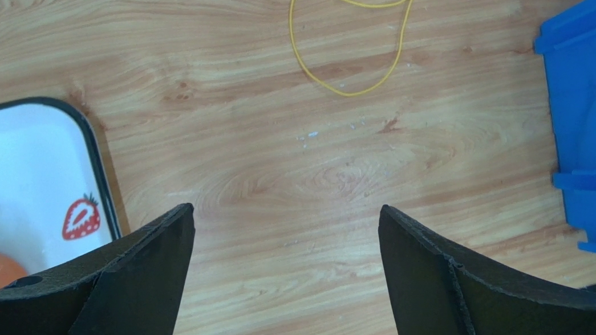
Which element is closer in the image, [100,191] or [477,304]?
[477,304]

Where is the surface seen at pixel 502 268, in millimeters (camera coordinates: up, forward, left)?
(-24, 89, -49)

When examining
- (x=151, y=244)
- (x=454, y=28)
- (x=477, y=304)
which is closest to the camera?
(x=477, y=304)

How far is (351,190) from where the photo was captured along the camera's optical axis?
35.0 cm

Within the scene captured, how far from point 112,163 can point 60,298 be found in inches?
11.34

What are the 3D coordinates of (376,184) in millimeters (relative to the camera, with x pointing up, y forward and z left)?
(-16, 354, -74)

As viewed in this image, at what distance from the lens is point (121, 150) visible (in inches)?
12.67

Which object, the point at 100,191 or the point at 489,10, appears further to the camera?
the point at 489,10

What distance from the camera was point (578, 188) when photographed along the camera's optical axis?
1.132ft

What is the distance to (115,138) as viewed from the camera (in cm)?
32.1

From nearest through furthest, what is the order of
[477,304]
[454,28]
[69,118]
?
[477,304]
[69,118]
[454,28]

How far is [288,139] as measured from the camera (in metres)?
0.343

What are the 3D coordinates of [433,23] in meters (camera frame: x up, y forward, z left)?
(0.141, 0.365, -0.132)

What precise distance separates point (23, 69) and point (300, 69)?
0.243 m

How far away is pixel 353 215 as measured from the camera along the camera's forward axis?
35.0cm

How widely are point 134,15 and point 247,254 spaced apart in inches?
9.36

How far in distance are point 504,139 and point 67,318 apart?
0.400 m

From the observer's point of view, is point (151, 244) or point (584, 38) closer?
point (151, 244)

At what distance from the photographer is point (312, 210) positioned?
34.5 centimetres

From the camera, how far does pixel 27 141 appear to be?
306 millimetres

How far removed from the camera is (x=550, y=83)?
375mm

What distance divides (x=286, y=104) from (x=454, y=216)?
0.196 metres

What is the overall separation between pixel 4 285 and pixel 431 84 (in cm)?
40.2
